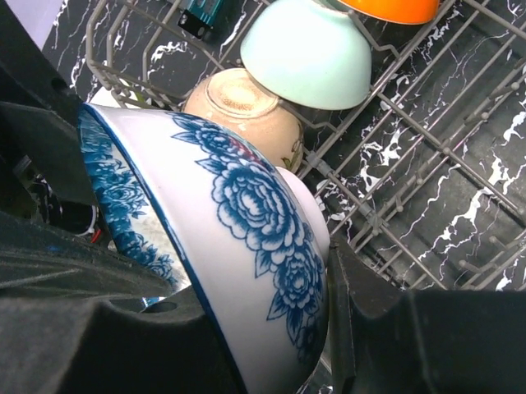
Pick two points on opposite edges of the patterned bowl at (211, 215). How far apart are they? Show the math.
True size ~ 8.7 cm
Opposite edges: (113, 108), (323, 342)
Apparent size = sqrt((323 - 113)**2 + (342 - 108)**2) = 314 px
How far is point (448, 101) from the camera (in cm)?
34.6
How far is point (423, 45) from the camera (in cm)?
35.7
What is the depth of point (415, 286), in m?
0.354
